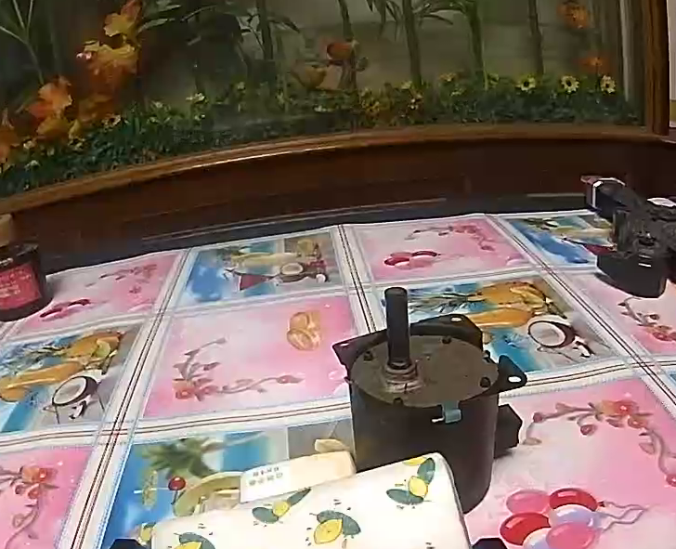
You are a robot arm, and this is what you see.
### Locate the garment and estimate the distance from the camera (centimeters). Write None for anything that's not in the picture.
None

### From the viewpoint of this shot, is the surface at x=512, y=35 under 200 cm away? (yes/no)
Yes.

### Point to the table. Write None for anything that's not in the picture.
x=243, y=365

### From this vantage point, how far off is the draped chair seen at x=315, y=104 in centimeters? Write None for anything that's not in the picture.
None

